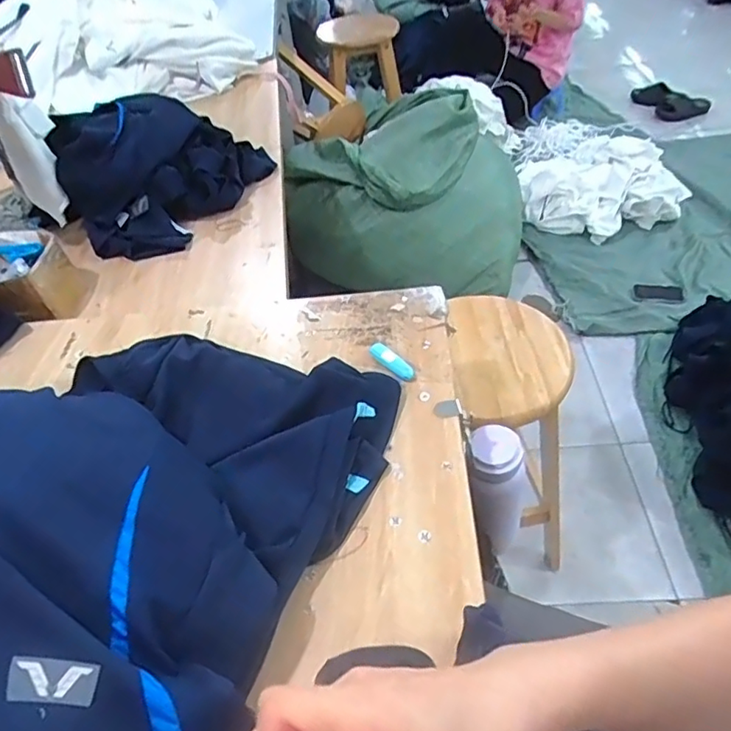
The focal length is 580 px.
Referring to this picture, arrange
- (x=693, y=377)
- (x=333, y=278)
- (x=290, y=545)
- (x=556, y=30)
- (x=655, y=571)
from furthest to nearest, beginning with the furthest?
(x=556, y=30), (x=333, y=278), (x=693, y=377), (x=655, y=571), (x=290, y=545)

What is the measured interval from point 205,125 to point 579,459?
111.4cm

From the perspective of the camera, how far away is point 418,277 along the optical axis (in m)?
1.717

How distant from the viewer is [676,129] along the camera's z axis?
2.298 m

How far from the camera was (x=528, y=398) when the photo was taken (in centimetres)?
87.0

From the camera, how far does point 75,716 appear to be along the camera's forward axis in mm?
360

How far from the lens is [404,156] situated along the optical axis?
1.502 meters

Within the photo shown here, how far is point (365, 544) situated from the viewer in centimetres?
53.7

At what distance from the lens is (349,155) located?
1515mm

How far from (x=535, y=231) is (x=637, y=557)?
113.4 cm

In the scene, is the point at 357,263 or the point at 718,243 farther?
the point at 718,243

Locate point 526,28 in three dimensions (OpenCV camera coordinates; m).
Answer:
(0.601, -1.259, 2.164)

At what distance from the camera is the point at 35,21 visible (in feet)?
4.122

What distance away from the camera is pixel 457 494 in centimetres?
56.2

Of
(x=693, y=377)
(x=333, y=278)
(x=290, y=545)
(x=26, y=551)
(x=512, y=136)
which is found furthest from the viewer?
(x=512, y=136)

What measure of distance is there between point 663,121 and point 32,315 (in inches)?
98.40

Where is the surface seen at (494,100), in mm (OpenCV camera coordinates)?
(478, -986, 2156)

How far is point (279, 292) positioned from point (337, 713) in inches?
25.45

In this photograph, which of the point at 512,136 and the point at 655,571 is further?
the point at 512,136

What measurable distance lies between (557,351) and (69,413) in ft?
2.334

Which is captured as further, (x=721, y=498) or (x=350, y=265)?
(x=350, y=265)

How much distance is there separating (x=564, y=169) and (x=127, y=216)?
1.741 metres

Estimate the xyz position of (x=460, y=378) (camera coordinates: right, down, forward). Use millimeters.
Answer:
(151, 21, 926)
